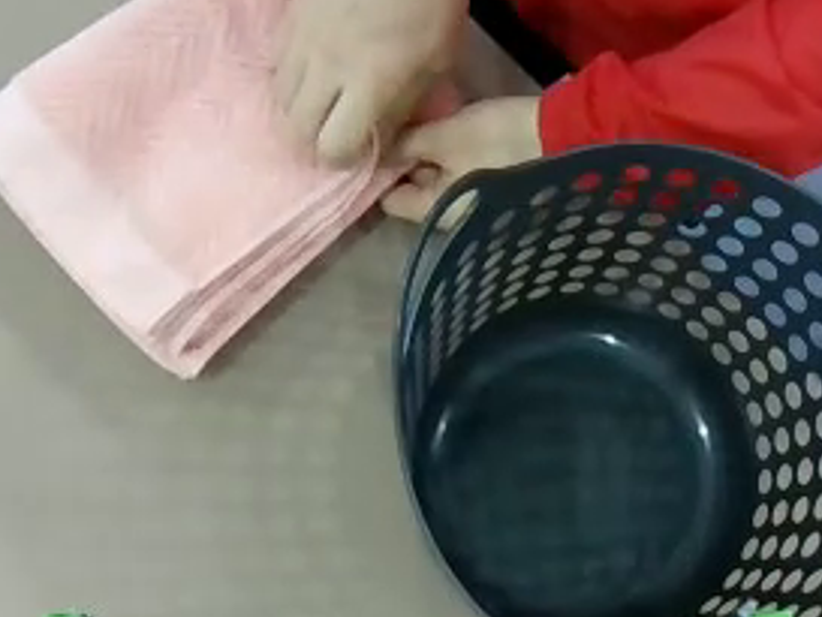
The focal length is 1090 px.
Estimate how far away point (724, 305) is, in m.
0.573
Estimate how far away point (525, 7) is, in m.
0.731
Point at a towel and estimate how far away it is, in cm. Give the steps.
Pixel: (143, 155)
Opposite edges: (114, 13), (321, 255)
Size in the image = √((321 - 114)² + (255 - 13)²) = 318 px
Actual size ≈ 18.9 cm
Distance = focal length · actual size / size in the image = 1090 · 18.9 / 318 = 64.8 cm
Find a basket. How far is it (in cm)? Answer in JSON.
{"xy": [685, 410], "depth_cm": 63.5}
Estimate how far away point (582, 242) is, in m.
0.563
